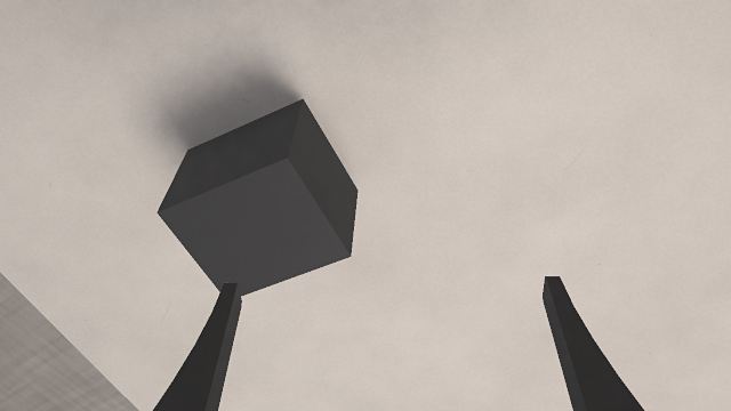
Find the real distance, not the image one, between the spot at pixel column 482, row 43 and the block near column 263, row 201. About 2.9 inches.
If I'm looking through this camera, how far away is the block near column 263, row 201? About 7.6 inches.
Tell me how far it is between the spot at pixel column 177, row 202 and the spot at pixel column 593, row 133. About 4.7 inches.
